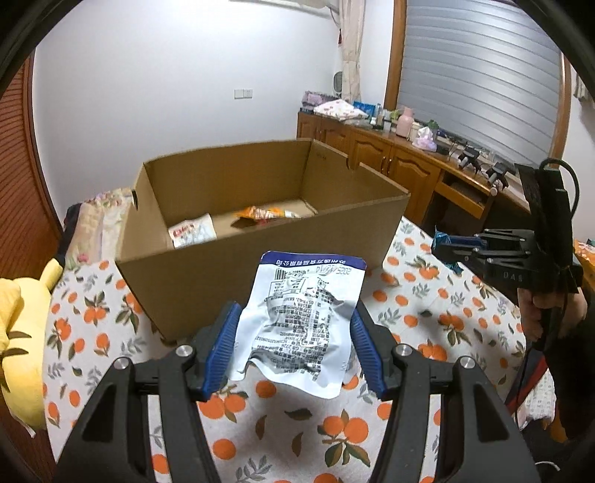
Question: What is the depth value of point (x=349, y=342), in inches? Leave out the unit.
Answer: 4.0

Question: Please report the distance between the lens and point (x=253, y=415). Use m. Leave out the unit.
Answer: 0.157

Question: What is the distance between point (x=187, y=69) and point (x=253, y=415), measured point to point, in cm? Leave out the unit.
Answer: 207.2

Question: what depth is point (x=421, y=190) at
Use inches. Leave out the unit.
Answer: 48.2

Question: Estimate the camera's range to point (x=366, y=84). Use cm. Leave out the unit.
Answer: 164.6

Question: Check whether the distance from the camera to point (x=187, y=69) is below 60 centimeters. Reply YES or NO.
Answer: NO

